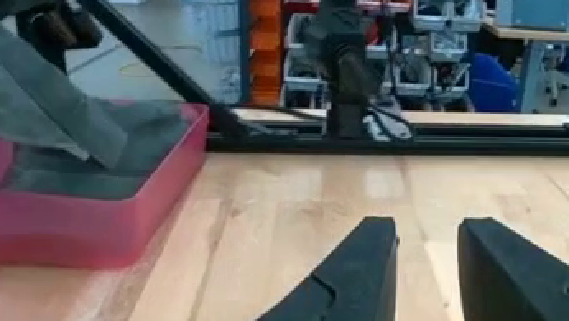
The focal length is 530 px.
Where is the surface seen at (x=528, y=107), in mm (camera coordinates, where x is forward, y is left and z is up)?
(2575, -1261, 270)

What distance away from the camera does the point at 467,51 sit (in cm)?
217.1

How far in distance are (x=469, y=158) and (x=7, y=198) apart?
50.1 centimetres

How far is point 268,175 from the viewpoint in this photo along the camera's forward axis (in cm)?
63.3

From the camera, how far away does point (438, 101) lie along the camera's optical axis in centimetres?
224.8

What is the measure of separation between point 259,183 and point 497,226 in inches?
20.74

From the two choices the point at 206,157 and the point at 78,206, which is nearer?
the point at 78,206

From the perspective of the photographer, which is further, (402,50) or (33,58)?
(402,50)

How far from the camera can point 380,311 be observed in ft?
0.220

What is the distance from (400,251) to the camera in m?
0.480

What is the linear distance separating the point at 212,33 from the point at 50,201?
2.433 metres

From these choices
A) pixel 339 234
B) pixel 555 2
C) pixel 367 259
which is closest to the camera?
pixel 367 259

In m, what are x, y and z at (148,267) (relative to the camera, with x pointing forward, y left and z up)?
(0.471, 0.110, -0.089)

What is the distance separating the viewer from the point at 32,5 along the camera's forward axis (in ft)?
1.551

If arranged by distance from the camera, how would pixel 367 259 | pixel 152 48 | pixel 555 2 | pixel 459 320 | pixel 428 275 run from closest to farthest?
pixel 367 259 → pixel 459 320 → pixel 428 275 → pixel 152 48 → pixel 555 2

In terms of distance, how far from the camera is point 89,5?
2.067 feet

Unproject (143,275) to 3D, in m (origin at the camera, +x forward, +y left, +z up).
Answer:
(0.462, 0.111, -0.093)

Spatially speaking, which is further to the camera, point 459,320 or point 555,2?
point 555,2

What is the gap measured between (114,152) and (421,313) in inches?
12.45

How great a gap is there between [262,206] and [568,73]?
3707 mm

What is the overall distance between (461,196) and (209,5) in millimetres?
2361

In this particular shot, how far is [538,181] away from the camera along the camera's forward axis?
600 mm

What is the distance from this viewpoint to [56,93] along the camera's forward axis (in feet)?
1.576
